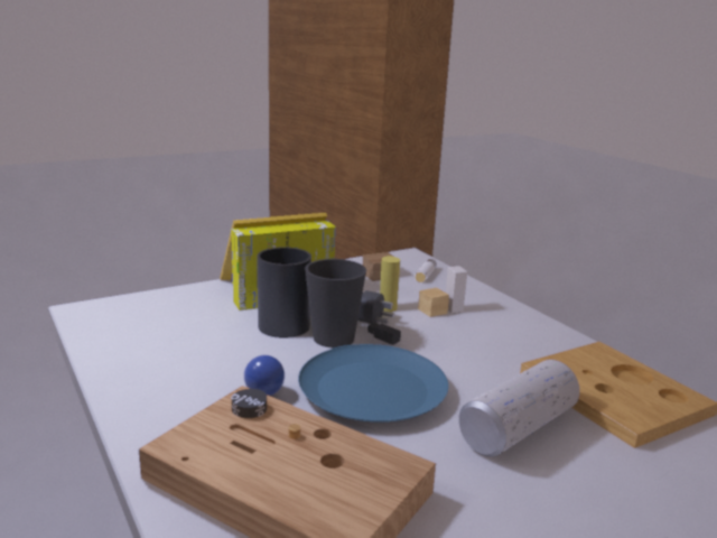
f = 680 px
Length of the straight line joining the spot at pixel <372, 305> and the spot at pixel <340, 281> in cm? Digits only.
10
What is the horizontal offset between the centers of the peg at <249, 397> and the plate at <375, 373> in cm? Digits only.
15
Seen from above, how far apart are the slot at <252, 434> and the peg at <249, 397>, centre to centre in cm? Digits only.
4
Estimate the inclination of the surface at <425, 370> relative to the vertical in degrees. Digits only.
62
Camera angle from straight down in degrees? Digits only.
70
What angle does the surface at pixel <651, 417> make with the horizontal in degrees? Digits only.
0
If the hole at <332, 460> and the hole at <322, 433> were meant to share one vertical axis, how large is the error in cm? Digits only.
4
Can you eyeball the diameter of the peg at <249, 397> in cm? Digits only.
3
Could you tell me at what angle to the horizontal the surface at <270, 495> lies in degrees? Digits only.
0
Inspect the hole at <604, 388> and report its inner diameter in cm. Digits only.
2
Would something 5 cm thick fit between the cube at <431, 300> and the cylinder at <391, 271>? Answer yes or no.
No.
